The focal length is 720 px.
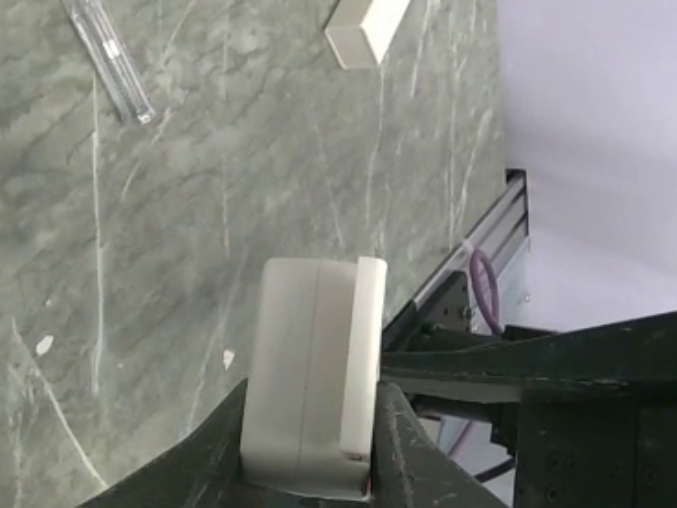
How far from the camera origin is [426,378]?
201 mm

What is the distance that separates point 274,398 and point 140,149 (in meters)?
0.199

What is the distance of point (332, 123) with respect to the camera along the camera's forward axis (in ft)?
1.370

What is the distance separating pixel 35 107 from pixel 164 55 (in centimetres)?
6.7

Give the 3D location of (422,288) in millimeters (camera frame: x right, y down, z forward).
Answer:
(65, 27, 549)

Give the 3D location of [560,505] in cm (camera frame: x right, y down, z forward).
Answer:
(6.7, 7.6, 20.9)

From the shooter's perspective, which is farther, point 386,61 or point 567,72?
point 567,72

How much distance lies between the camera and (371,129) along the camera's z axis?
458 millimetres

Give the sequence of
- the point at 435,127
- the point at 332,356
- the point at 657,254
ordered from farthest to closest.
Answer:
the point at 657,254 → the point at 435,127 → the point at 332,356

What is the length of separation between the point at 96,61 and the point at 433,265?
0.345m

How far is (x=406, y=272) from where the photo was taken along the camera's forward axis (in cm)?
52.0

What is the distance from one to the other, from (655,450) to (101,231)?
0.679 feet

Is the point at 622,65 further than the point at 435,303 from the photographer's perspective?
Yes

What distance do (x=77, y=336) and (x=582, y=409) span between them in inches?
7.19

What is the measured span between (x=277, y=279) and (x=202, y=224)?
0.697 feet

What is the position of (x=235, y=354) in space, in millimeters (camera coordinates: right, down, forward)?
(-51, 50, 355)

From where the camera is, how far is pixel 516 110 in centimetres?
70.5

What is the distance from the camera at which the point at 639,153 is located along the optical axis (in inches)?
26.40

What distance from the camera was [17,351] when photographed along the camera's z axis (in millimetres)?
249

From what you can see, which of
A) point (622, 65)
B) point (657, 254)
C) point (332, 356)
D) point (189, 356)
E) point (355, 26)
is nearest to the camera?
point (332, 356)

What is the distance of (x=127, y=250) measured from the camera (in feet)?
0.949

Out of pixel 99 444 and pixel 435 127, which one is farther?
pixel 435 127

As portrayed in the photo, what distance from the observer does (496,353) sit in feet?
0.641
